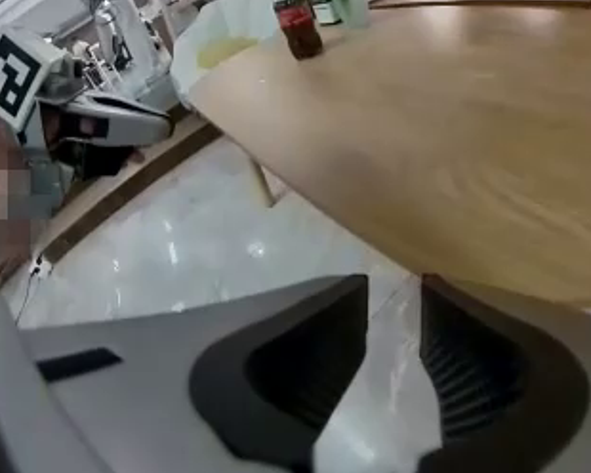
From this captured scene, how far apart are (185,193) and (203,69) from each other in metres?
0.695

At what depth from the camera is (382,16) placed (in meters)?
0.504

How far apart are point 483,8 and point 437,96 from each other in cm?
34.1

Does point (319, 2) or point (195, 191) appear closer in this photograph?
point (319, 2)

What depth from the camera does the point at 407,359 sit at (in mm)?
546

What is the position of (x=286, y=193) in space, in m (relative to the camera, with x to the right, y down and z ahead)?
(-0.032, -0.143, 1.014)

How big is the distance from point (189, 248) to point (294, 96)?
81.1cm

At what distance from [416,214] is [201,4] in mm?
2456

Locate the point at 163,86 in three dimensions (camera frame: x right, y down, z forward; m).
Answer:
(-1.023, -0.990, 1.950)

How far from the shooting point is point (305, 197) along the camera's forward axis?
9.53 inches

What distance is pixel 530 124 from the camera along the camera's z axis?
161 millimetres

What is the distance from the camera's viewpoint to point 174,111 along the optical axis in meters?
1.698

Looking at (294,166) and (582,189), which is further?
(294,166)

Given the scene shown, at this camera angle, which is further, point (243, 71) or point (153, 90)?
point (153, 90)

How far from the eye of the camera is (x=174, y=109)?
1694 mm

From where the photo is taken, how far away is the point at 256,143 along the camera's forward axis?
339mm

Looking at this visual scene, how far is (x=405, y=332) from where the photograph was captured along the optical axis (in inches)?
22.63

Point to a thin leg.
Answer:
[260,174]
